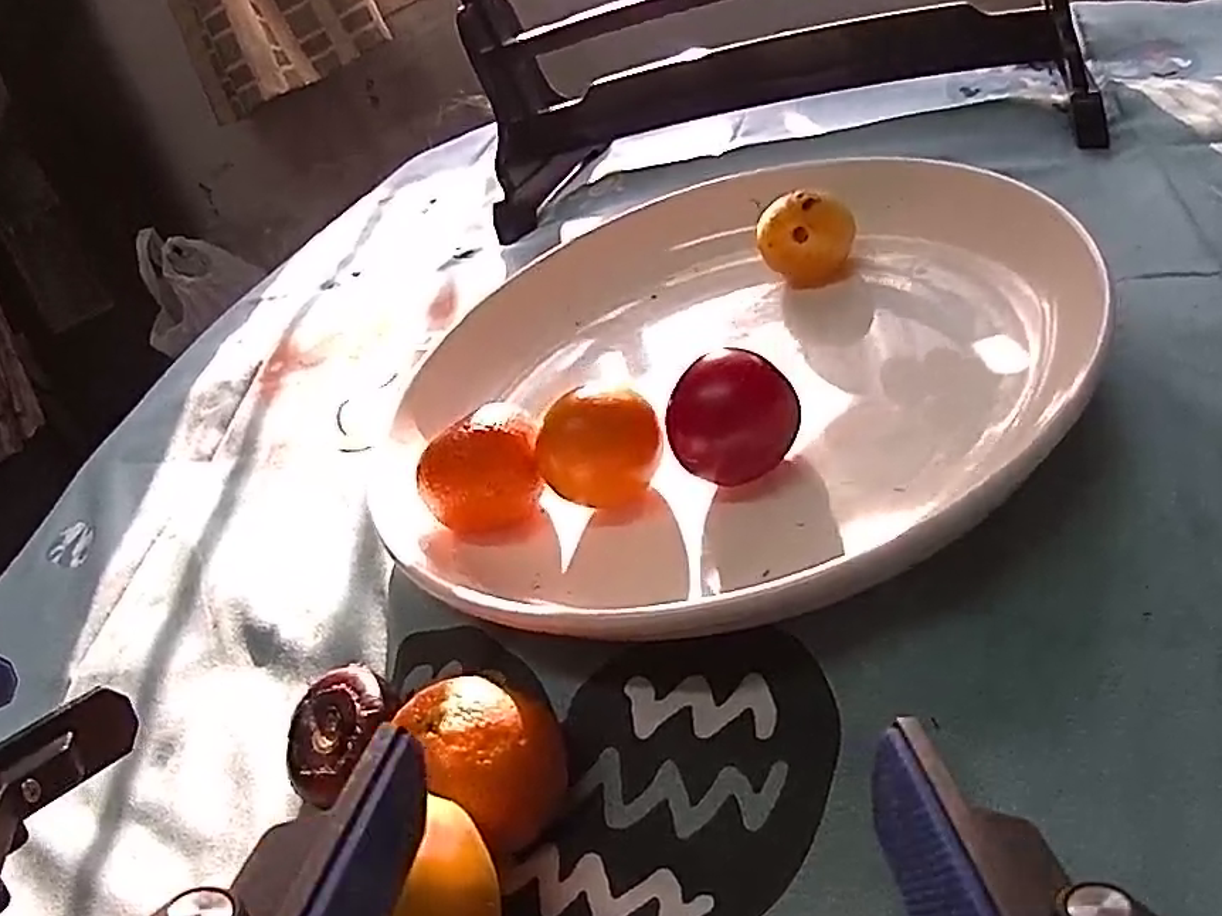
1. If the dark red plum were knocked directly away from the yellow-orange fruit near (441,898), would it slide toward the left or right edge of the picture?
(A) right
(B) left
(A)
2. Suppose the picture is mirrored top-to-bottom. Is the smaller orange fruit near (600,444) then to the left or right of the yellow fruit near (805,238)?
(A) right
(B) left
(B)
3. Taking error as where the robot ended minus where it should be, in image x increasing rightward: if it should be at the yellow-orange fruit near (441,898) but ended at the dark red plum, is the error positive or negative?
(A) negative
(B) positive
(B)
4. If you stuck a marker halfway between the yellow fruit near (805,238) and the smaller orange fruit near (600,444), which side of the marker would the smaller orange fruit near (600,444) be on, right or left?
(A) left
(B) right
(A)
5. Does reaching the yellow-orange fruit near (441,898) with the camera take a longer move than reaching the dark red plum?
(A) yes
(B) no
(B)
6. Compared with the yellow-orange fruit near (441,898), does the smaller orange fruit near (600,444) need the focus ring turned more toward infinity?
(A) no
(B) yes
(B)
